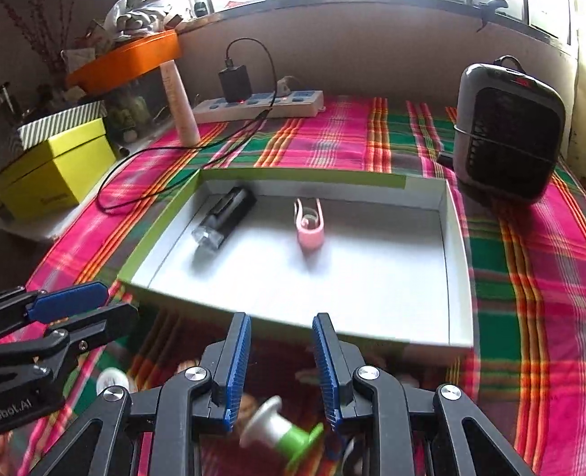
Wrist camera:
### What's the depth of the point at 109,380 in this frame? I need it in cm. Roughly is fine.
14cm

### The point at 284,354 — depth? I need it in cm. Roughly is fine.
16cm

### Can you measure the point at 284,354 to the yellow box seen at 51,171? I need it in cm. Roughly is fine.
44cm

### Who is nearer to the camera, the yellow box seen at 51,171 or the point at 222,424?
The point at 222,424

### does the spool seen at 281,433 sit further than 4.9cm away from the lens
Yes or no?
Yes

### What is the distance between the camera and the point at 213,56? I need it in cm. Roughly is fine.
52cm

